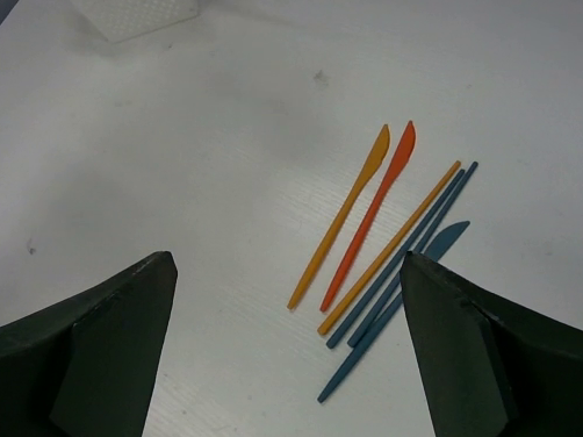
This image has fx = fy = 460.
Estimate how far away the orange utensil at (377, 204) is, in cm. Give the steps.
Physical span ≈ 17.9 cm
Edges: (326, 311), (414, 129)
Apparent span = √((414 − 326)² + (311 − 129)²) = 202 px
Depth = focal length × physical span / apparent span = 460 × 17.9 / 202 = 40.8 cm
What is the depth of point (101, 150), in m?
0.507
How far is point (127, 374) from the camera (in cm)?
10.7
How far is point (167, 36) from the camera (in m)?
0.538
